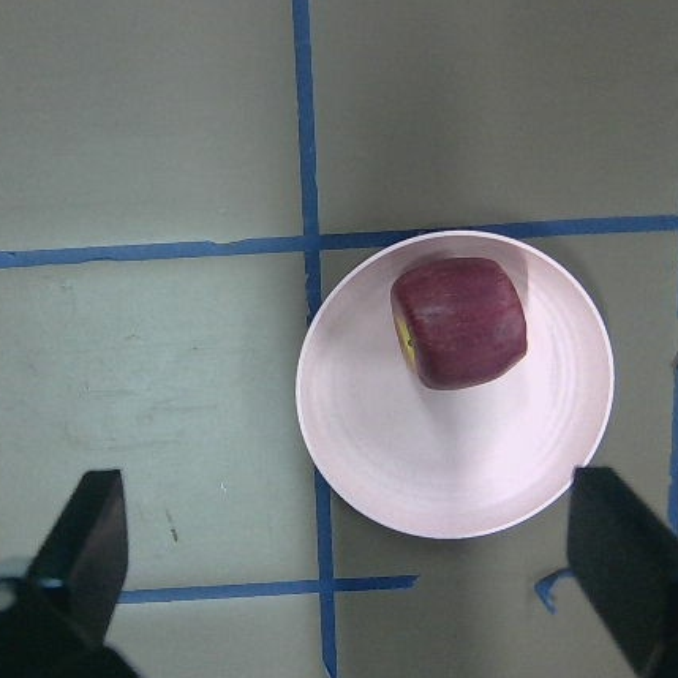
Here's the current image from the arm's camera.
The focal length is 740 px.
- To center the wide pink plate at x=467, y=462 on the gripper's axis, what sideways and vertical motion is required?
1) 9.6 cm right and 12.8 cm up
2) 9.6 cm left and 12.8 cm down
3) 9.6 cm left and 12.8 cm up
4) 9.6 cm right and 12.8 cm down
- 4) 9.6 cm right and 12.8 cm down
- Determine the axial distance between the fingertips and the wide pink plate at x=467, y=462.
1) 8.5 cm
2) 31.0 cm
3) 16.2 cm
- 2) 31.0 cm
